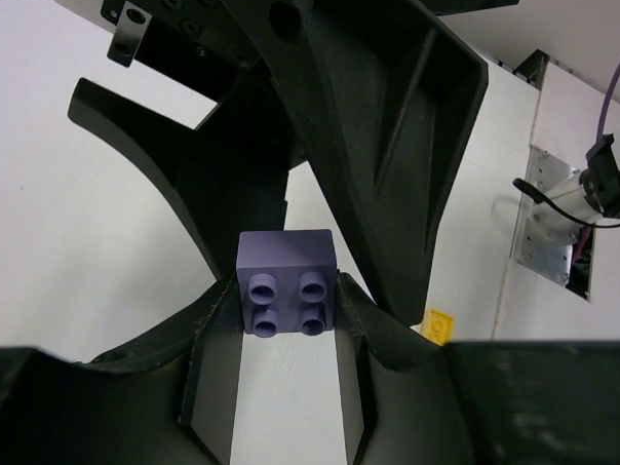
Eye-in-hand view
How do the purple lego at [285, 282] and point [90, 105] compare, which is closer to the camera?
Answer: The purple lego at [285, 282].
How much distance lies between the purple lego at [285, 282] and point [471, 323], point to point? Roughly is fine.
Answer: Approx. 421 millimetres.
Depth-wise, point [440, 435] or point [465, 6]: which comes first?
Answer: Point [440, 435].
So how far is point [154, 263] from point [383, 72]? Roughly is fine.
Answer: Approx. 346 millimetres.
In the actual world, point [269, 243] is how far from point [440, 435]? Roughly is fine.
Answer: Approx. 95 millimetres.
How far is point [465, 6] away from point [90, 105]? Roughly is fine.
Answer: Approx. 166 millimetres.
